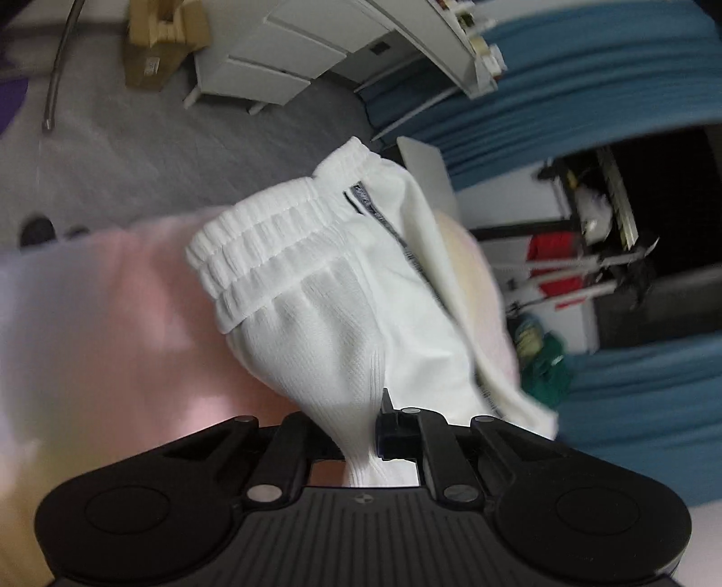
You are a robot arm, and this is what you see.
**Question:** Between the spot at <467, 207> and the spot at <289, 173>, which is at greater depth?
**Answer:** the spot at <467, 207>

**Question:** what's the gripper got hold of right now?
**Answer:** it looks like it's holding a white piece of clothing with a zipper.

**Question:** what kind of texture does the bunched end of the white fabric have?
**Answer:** ribbed, with gathered bands

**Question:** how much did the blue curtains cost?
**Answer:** i can't tell what they cost from a photo.

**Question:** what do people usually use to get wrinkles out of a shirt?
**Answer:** an iron or a steamer

